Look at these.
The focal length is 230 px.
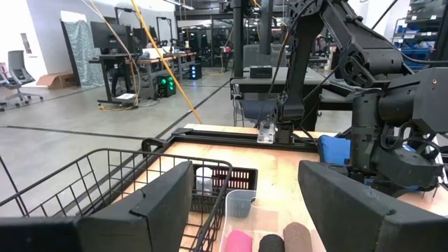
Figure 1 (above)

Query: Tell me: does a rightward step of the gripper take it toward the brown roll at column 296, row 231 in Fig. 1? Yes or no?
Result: yes
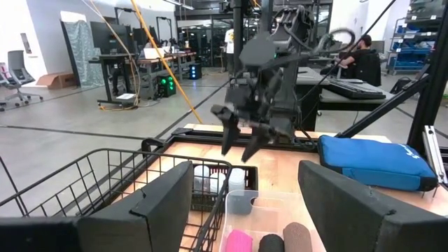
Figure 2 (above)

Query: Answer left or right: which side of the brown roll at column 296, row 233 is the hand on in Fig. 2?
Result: left
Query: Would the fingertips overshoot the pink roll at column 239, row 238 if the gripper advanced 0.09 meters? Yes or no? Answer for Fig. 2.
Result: no
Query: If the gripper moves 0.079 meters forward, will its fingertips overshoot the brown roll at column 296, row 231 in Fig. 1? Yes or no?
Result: no
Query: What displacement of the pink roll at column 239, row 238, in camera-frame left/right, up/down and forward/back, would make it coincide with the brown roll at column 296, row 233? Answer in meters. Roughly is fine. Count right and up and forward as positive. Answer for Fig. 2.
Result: 0.08, 0.01, 0.00
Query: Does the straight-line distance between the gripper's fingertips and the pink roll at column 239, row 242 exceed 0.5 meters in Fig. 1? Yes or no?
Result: no
